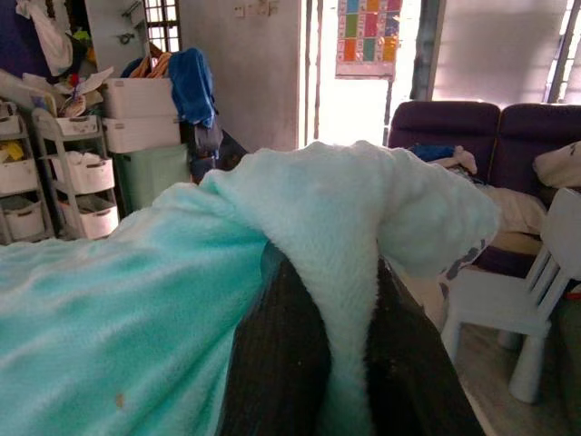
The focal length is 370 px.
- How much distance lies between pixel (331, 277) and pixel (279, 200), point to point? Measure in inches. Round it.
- 1 inch
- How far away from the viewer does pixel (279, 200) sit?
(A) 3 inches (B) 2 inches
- A
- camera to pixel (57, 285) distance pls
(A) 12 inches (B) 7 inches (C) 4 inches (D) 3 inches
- C
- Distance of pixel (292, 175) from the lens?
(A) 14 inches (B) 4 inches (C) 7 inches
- B
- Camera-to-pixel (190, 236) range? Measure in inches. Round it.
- 4 inches
